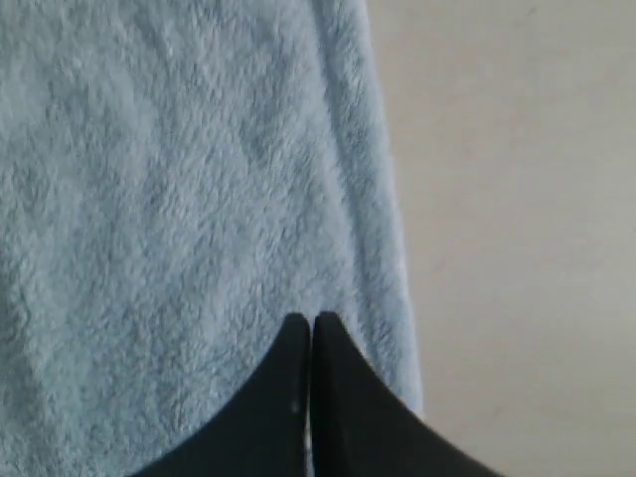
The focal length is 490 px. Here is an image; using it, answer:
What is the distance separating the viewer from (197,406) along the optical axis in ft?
0.579

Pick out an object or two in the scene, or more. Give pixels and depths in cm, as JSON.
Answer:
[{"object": "towel", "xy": [179, 199], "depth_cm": 17.7}]

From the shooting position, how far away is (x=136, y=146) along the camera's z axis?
175 millimetres

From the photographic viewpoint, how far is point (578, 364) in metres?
0.211

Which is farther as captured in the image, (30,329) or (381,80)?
(381,80)

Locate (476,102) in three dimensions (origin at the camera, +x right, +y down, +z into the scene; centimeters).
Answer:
(6.6, -4.8, 20.4)

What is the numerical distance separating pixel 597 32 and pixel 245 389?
0.221m

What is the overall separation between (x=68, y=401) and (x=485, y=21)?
21.5cm

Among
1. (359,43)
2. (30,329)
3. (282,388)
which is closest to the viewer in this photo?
(282,388)

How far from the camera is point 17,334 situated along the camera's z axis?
16.4 cm

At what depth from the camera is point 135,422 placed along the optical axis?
172mm

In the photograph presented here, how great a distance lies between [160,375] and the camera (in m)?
0.174

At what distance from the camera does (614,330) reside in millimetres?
214

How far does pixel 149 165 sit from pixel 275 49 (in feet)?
0.209

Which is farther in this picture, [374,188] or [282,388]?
[374,188]

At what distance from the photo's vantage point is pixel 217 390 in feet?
0.584

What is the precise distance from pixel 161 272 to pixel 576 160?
0.581 feet

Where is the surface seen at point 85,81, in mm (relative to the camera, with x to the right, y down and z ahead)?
(-80, -47, 171)
